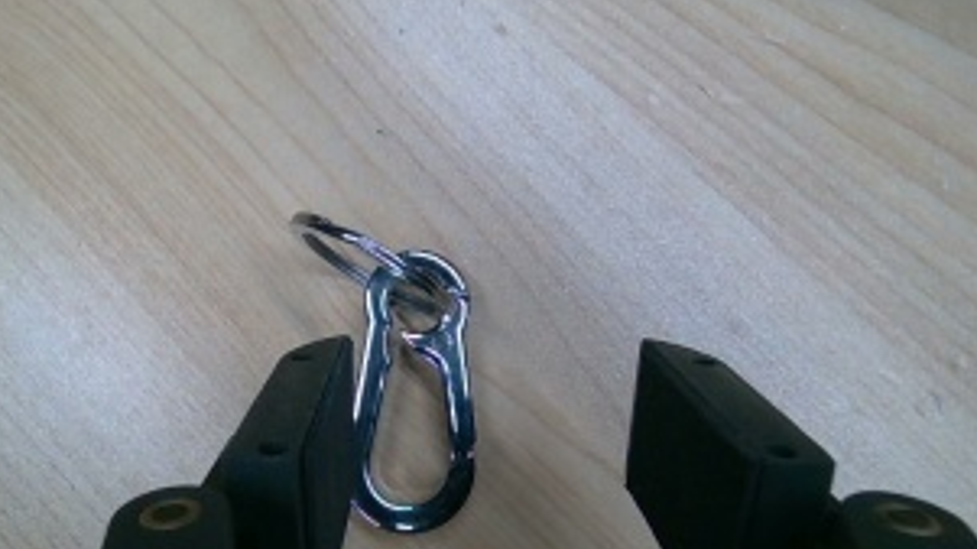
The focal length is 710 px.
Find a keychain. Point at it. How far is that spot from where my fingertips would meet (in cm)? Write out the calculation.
Where the fingertips would meet: pixel (492, 424), depth ≈ 11.2 cm
Keychain: pixel (417, 287), depth ≈ 12.9 cm
Ahead = object depth - fingertip depth = 12.9 - 11.2 = 1.7 cm
Right of the fingertips ≈ -1.2 cm
Down from the fingertips ≈ -2.4 cm
Straight-line distance = √(ahead² + right² + down²) = √(1.7² + (-1.2)² + (-2.4)²) = 3.2 cm
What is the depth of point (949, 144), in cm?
13.2
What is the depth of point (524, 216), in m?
0.131
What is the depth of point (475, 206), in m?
0.131
